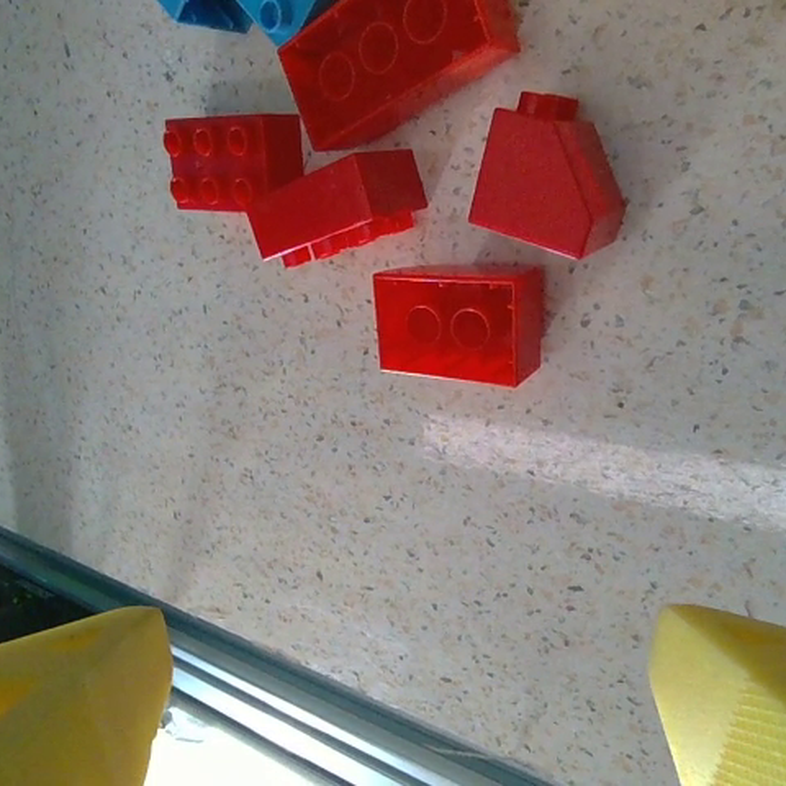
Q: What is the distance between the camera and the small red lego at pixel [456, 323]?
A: 0.191 metres.
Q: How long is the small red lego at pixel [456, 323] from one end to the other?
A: 0.051 metres.
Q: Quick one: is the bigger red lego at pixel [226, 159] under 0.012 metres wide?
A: No.
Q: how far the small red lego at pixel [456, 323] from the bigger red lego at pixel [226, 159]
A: 0.102 metres.
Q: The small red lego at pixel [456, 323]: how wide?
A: 0.033 metres.
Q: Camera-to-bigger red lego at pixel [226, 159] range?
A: 0.220 metres.
